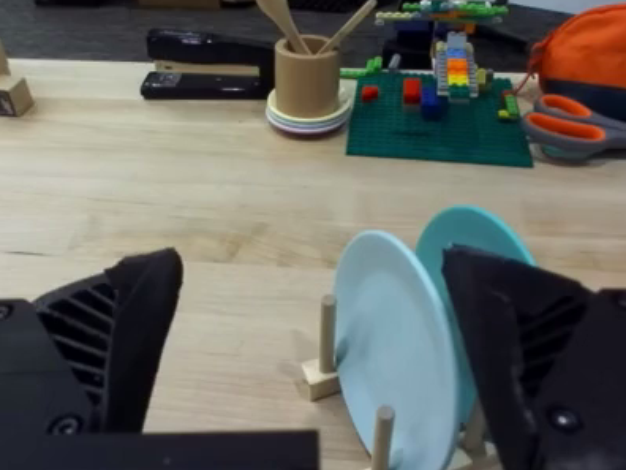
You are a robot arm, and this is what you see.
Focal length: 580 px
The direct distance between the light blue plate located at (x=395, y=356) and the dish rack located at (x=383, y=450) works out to 4.0 cm.
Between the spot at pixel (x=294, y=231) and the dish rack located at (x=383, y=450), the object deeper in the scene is the spot at pixel (x=294, y=231).
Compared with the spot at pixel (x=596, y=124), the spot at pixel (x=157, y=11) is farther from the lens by 266.9 cm.
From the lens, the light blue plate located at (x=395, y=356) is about 26.7 cm away.
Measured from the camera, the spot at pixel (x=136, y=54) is 276.7 cm away.
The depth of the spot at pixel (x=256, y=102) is 58.1 cm.
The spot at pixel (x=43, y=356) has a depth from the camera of 12.7 cm.
